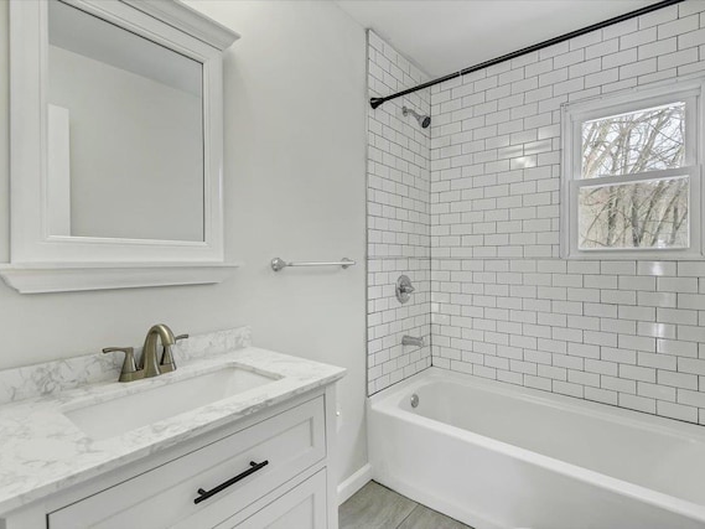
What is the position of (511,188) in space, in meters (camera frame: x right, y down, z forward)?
(1.08, -0.51, 2.56)

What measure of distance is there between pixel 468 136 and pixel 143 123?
2191 mm

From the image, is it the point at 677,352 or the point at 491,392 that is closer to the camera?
the point at 677,352

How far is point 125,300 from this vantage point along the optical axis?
123cm

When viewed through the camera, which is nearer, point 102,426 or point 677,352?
point 102,426

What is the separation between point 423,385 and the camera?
2.65 m

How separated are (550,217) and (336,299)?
149 centimetres

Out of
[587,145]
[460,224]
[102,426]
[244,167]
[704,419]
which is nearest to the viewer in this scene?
[102,426]

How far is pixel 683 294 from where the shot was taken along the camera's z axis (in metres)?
2.00

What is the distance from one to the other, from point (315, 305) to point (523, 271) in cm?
146

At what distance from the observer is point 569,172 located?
2358 mm

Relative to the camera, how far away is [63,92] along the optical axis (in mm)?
1097

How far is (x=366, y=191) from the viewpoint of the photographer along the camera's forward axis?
2.28 meters

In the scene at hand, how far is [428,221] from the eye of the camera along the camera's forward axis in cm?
291

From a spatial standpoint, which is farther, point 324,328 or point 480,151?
point 480,151

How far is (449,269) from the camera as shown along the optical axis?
9.33ft

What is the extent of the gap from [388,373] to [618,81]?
2.24 m

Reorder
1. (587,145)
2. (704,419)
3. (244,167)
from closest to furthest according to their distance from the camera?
1. (244,167)
2. (704,419)
3. (587,145)

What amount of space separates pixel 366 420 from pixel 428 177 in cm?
182

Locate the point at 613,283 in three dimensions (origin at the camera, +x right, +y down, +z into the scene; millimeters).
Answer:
(1530, 110, 2196)

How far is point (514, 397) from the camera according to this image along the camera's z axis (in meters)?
2.49

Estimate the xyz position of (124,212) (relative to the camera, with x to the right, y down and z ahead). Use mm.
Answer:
(-750, -171, 1231)

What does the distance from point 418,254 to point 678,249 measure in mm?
1481
